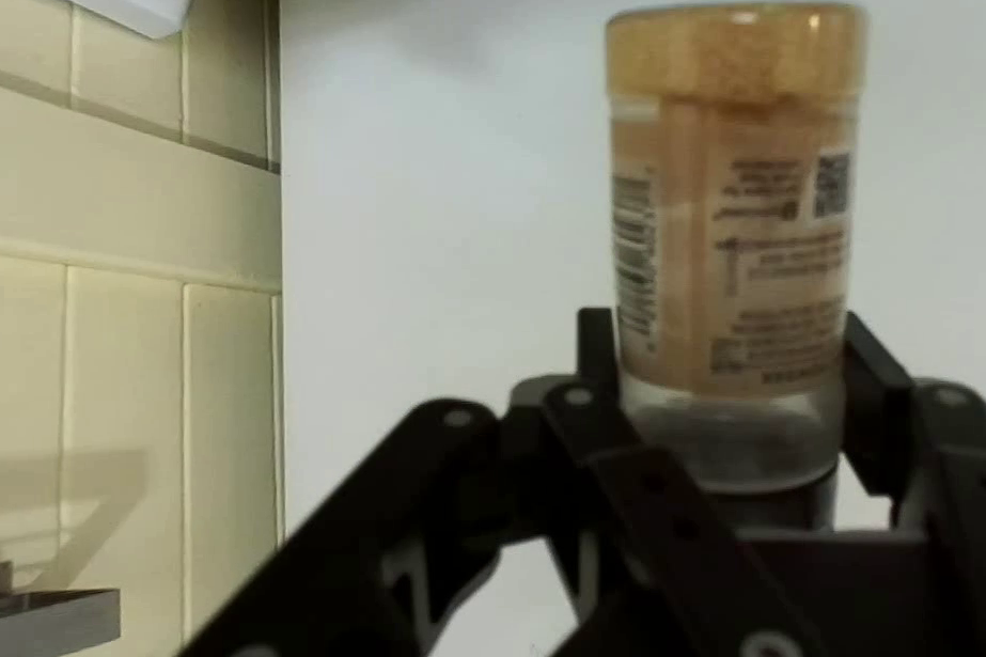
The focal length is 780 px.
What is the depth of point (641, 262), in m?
0.133
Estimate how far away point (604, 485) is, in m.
0.095
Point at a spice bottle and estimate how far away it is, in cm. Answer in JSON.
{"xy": [734, 229], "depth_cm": 12.4}
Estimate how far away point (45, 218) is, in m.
0.495
